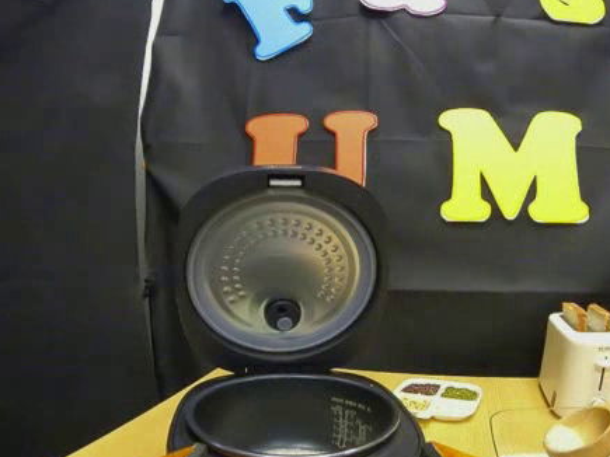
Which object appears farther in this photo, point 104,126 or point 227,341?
point 104,126

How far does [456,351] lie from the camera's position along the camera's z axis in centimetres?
90.2

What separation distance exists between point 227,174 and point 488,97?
74.8 cm

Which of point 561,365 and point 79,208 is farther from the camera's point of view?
point 79,208

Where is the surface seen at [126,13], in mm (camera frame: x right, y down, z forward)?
(-478, -653, 995)

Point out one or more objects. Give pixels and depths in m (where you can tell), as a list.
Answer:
- divided dish [439,394]: 0.697 m
- wooden spoon [595,432]

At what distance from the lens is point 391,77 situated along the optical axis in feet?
3.174

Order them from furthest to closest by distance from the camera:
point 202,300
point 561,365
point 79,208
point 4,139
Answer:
point 79,208 → point 4,139 → point 561,365 → point 202,300

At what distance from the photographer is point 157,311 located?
1089 mm

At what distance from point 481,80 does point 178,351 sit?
104.8 centimetres

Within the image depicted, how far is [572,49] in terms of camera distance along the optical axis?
837mm

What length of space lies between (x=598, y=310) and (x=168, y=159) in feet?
3.308

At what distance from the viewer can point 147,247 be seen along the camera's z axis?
1.092 meters

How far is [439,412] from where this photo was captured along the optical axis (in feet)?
2.025

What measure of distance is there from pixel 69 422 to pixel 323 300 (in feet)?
2.736

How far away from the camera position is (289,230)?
442mm

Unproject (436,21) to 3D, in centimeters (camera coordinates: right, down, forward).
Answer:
(30.3, -56.7, 93.2)

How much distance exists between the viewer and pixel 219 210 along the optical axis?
0.421 meters
